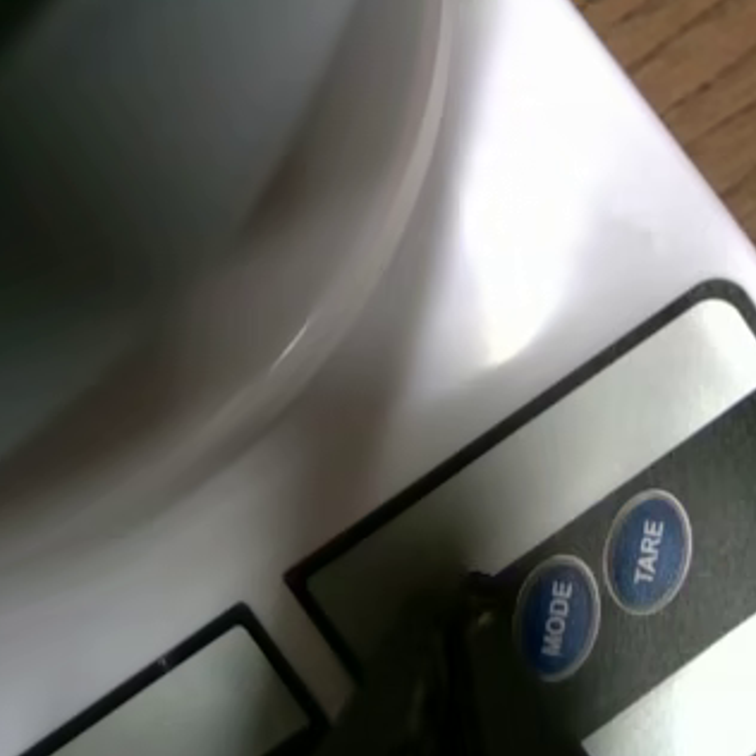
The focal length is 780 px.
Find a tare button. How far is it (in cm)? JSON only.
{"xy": [647, 551], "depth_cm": 9.8}
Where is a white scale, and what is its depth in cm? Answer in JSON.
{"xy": [580, 369], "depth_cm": 9.8}
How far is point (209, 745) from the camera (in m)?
0.094
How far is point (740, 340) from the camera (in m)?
0.099
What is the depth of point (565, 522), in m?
0.098
